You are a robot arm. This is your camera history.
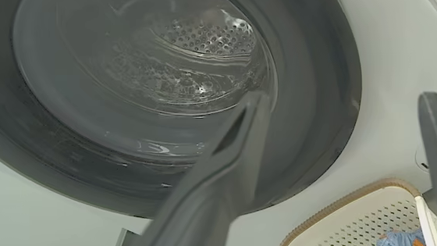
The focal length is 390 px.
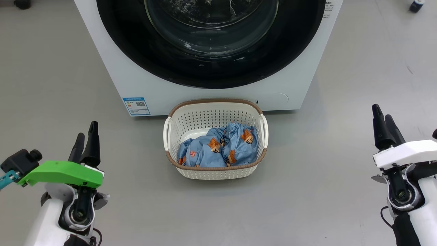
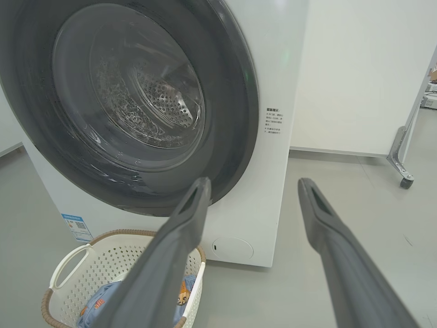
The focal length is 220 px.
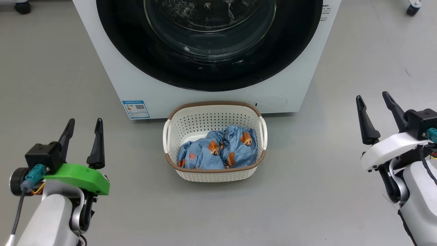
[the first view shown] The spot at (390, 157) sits 49.9 centimeters from the camera.
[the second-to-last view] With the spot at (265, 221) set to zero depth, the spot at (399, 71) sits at 34.7 centimeters.
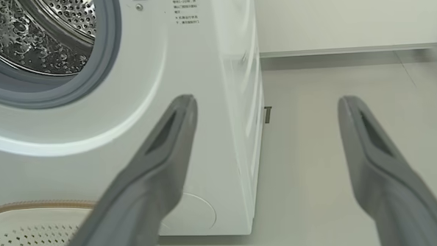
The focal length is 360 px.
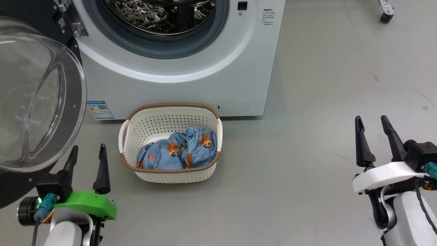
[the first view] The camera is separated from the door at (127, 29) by 49.2 centimeters.
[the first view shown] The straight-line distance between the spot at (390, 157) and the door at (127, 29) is 37.5 centimeters.
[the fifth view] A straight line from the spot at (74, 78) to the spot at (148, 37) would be 13.1 centimeters long.
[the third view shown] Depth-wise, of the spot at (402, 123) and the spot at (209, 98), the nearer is the spot at (209, 98).
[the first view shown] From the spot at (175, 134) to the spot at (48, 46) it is 18.5 centimeters.
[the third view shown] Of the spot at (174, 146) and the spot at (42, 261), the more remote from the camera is the spot at (42, 261).
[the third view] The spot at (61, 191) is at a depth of 57.2 centimeters.
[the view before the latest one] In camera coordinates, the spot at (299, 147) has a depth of 82.3 centimeters.
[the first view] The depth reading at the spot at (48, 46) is 49.2 centimeters.
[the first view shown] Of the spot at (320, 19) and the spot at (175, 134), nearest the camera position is the spot at (320, 19).
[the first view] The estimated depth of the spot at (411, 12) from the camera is 36.4 centimeters.
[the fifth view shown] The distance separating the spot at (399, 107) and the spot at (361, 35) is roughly 27.5 centimeters.
